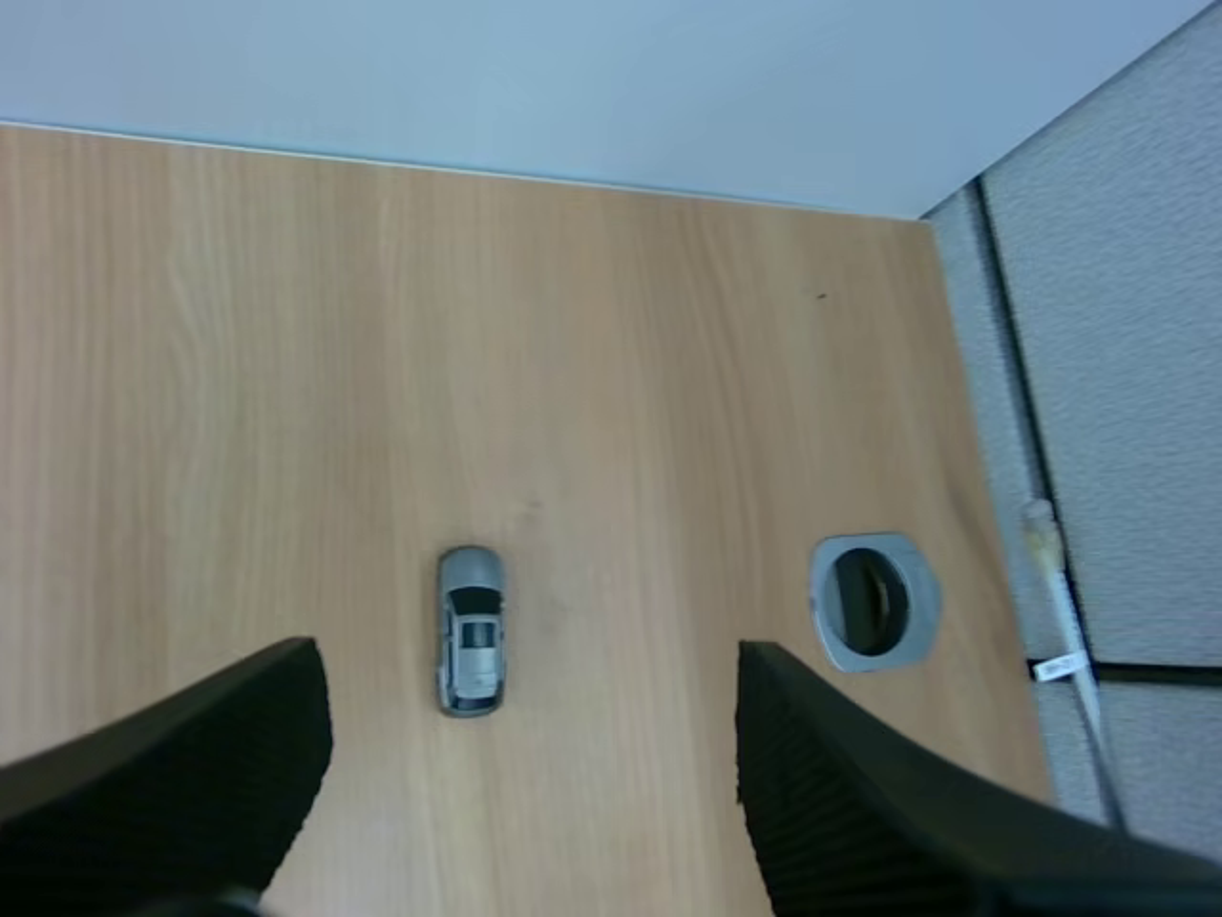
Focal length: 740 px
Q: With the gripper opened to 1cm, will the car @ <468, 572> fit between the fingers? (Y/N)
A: N.
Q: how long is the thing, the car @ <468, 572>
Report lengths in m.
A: I'd say 0.066m.
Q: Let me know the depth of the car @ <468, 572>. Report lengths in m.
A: It's 0.300m away.
